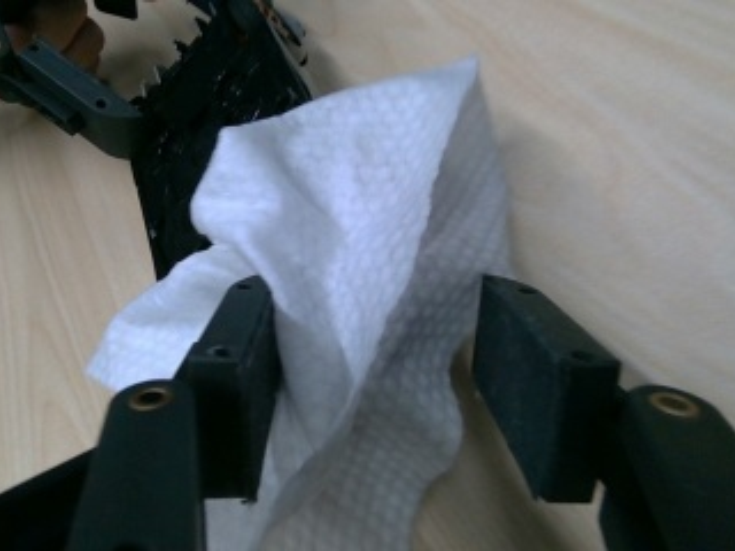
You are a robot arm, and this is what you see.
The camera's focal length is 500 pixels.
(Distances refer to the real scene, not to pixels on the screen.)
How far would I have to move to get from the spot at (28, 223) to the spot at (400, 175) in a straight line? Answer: 20.9 cm
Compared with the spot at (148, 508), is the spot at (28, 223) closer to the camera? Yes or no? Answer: no
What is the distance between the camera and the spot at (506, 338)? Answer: 8.6 cm
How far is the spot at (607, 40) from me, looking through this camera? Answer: 15.3 cm
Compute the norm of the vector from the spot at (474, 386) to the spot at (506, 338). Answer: 2.2 cm
